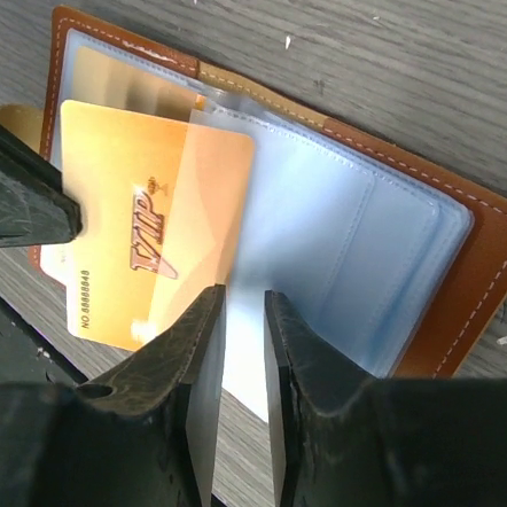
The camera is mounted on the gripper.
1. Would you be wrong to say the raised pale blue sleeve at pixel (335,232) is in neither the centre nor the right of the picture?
yes
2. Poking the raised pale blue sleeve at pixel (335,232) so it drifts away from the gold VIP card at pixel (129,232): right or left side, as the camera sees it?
left
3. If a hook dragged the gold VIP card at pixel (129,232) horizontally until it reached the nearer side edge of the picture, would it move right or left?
left
